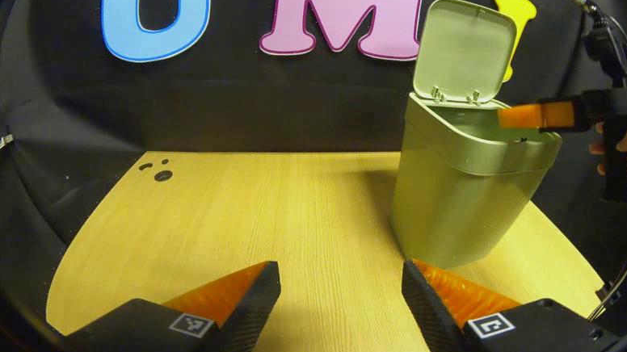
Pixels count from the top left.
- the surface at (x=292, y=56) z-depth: 47 centimeters.
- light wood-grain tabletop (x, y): (x=271, y=209)
